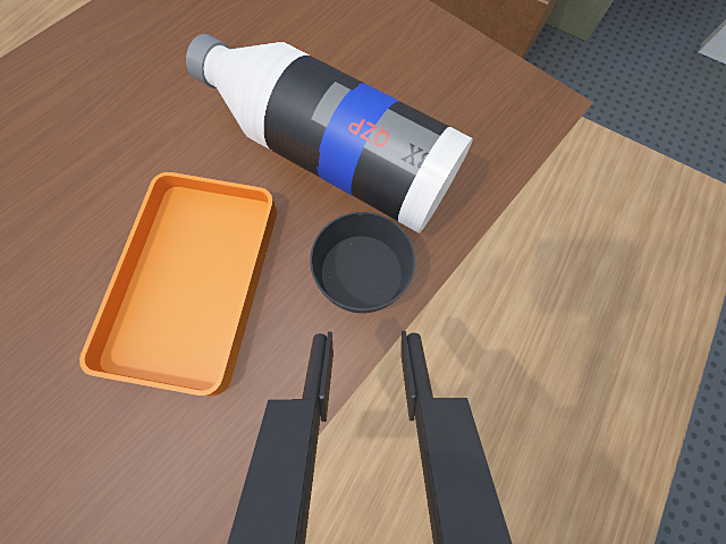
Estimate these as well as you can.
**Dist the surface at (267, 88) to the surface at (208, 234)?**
99 millimetres

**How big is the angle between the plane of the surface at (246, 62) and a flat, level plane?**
30 deg

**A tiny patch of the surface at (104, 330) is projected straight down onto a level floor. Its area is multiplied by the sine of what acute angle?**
1 deg

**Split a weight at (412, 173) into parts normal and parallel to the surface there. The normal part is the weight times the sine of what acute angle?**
53 deg

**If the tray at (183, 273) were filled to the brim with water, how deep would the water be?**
14 millimetres

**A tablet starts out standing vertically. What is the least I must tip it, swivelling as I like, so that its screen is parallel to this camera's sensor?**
71 deg

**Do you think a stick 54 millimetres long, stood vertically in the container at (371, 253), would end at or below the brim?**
nope

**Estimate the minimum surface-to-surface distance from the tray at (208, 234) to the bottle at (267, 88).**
24 millimetres

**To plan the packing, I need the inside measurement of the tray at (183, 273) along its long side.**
127 millimetres

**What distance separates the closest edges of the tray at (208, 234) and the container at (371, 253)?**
34 millimetres

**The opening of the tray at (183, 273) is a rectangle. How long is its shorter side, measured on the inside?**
76 millimetres

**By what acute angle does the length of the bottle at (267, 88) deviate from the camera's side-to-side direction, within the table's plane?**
32 deg

